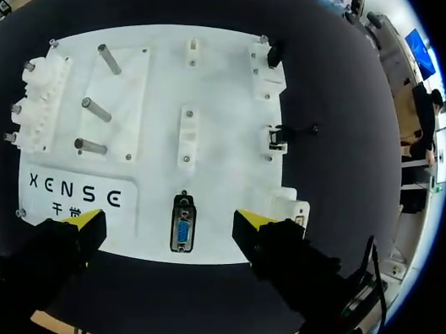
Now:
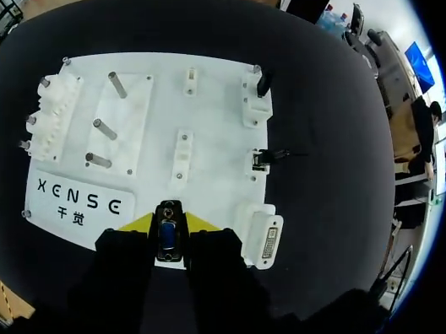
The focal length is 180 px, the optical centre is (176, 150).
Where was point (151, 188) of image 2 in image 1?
[155, 174]
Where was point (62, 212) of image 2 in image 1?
[57, 209]
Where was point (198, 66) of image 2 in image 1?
[199, 36]
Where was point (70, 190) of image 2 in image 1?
[63, 183]
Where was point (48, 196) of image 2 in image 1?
[41, 192]
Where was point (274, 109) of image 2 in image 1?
[287, 81]
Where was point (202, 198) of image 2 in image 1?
[213, 183]
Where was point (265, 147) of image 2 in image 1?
[280, 122]
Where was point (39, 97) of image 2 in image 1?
[25, 84]
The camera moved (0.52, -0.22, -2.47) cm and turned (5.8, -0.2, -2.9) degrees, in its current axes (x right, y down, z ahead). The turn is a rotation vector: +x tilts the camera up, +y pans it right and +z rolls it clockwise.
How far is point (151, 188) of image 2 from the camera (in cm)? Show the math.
Match in image 1: (155, 174)
Lens distortion: small
Without the rotation = (155, 174) rotated by (-5.8, 0.2, 2.9) degrees = (154, 192)
Shift in y = 192 - 188 = 4 px, too small to triangulate
Depth ~ 17.8 cm
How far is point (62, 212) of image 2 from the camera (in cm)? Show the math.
Match in image 1: (57, 209)
Lens distortion: too large to triangulate
Depth ~ 16.9 cm
